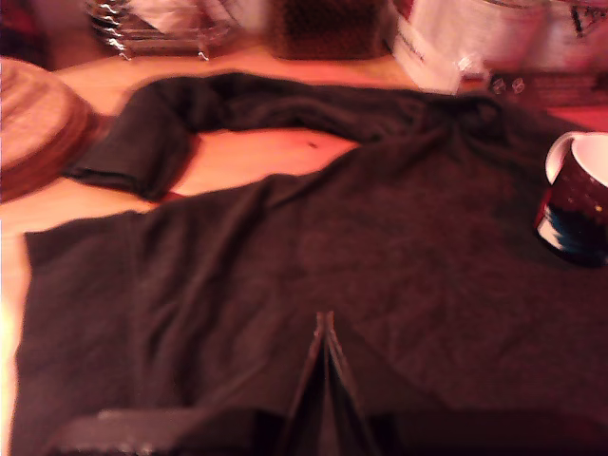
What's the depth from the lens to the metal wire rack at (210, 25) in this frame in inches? Roughly 19.8 inches from the viewpoint.
